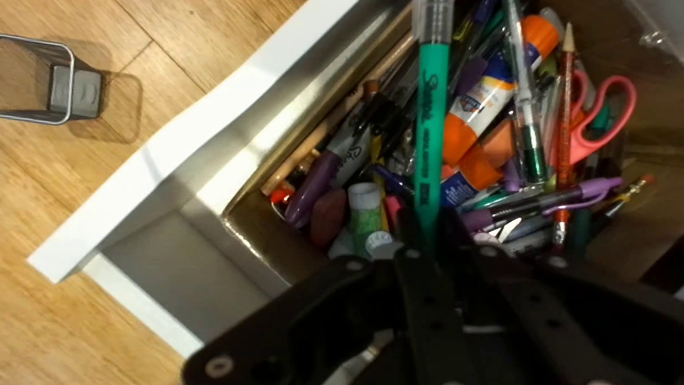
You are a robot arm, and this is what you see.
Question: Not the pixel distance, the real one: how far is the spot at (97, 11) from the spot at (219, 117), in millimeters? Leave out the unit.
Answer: 555

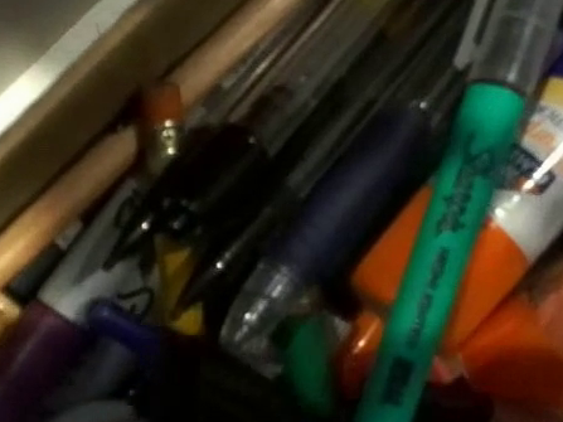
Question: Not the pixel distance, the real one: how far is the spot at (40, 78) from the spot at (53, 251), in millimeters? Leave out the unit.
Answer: 70

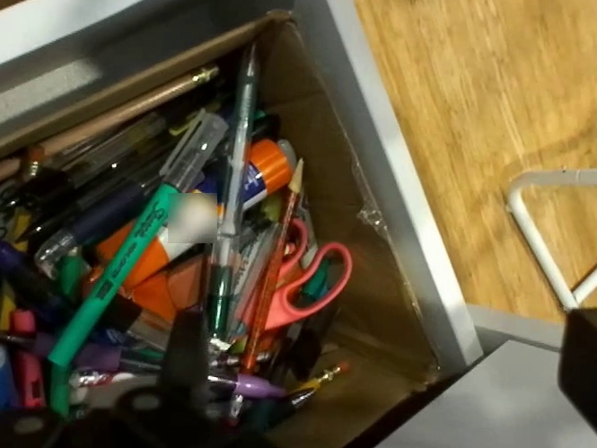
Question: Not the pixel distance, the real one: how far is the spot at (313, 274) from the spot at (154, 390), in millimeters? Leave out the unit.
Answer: 252

